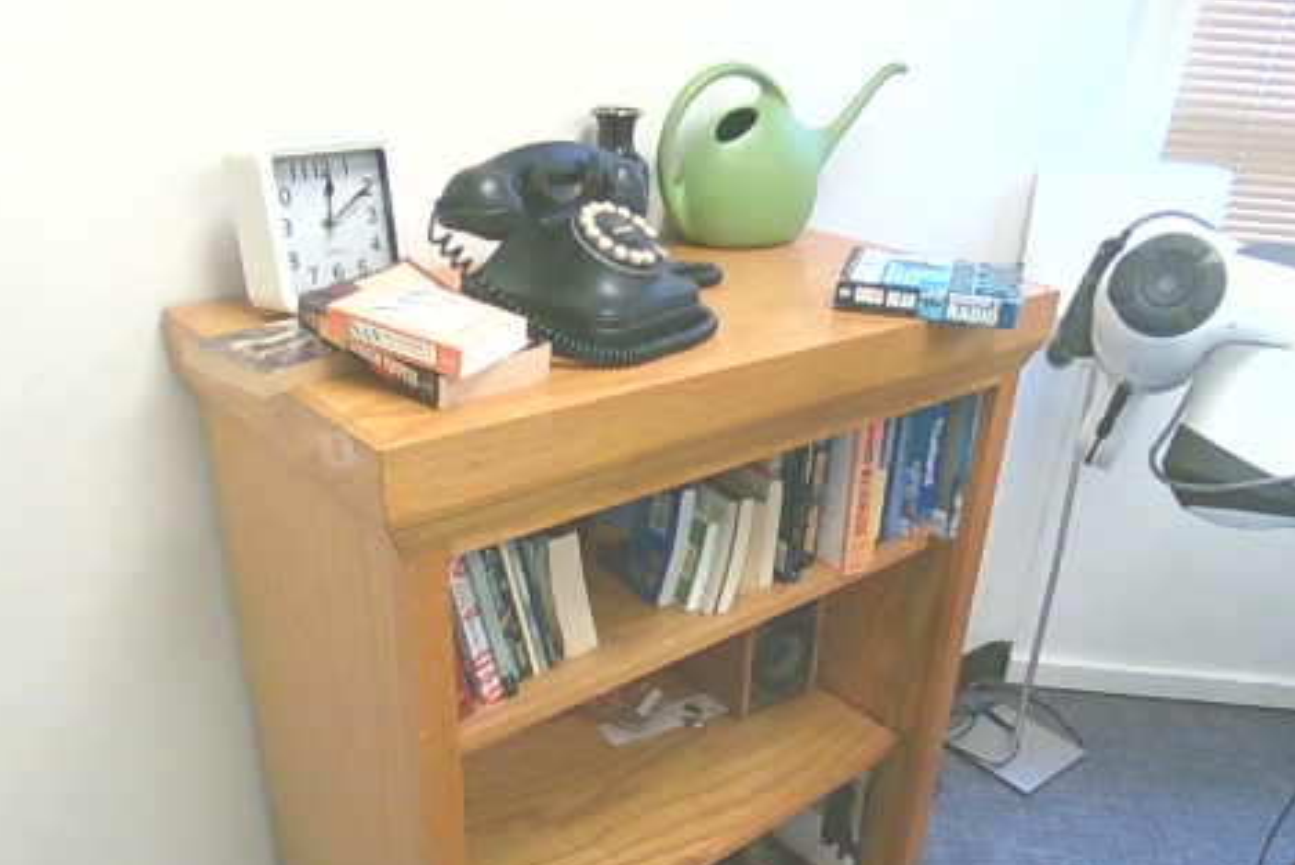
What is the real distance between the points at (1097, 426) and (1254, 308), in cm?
18.2
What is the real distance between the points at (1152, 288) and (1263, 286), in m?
0.07
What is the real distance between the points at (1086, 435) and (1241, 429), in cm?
17.6
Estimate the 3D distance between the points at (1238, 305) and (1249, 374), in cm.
4.9
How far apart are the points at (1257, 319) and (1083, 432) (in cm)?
20.1
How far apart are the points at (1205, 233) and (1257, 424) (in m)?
0.20
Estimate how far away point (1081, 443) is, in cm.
89.5
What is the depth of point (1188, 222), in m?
0.83
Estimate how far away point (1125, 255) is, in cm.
71.2
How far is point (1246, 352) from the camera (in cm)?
71.1
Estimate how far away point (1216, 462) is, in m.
0.72
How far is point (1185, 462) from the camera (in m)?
0.73
